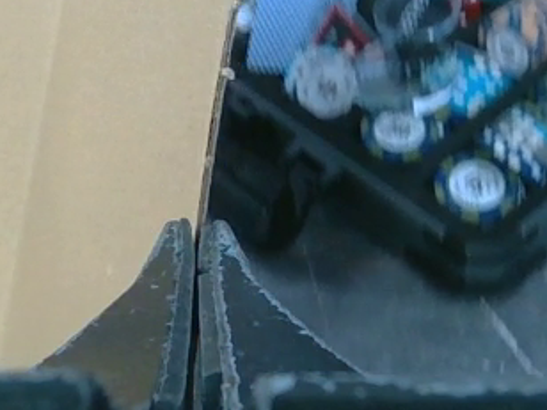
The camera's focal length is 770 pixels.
How wide should I open the fingers to get around the poker chip @ [478, 190]? Use centimeters. 3.9
Need depth of the poker chip @ [478, 190] from the camera. Use centimeters. 37.1
